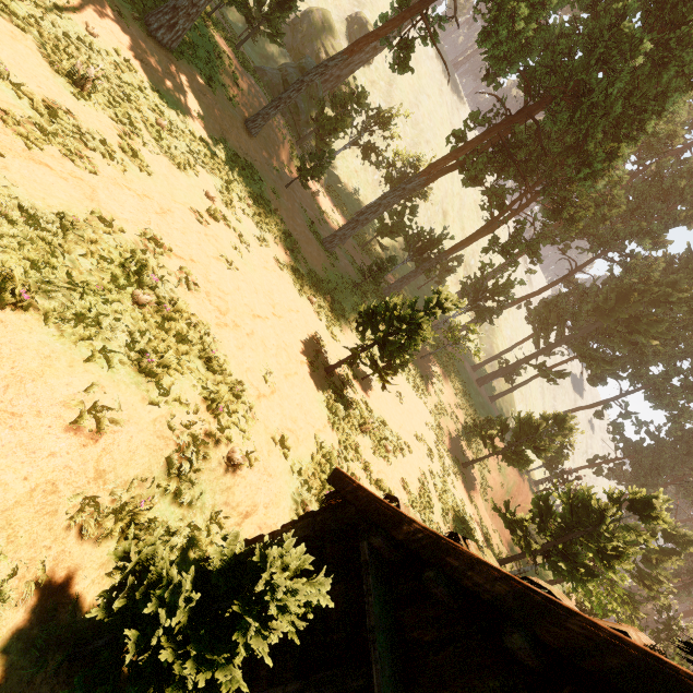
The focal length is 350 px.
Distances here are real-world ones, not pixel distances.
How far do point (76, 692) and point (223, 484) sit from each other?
3.69 metres

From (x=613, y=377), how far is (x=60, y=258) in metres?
48.9

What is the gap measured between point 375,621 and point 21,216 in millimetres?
7977

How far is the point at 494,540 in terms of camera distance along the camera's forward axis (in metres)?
26.8

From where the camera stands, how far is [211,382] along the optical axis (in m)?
7.56

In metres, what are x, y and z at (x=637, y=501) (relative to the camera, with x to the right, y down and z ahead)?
(12.77, 6.80, 15.31)

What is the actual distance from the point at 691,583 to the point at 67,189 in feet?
209

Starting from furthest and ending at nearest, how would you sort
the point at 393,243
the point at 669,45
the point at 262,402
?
the point at 393,243
the point at 669,45
the point at 262,402

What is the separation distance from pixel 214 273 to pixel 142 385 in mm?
5139

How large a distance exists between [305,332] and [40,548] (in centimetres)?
1166

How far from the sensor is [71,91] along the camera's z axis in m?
9.29

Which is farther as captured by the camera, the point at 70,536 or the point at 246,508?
the point at 246,508

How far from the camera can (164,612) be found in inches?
127

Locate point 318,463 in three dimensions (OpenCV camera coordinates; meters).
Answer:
(-0.86, 3.55, 10.60)

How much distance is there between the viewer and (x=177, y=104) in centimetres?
1402

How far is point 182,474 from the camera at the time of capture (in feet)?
21.0

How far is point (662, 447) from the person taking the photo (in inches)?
1720

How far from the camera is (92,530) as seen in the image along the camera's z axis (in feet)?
16.0

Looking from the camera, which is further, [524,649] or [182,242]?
[182,242]

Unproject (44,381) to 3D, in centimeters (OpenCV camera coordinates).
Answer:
(-413, 48, 476)

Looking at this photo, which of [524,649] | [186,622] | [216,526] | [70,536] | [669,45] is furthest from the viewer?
[669,45]

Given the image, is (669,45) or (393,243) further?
(393,243)

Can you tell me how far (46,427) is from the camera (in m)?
4.59
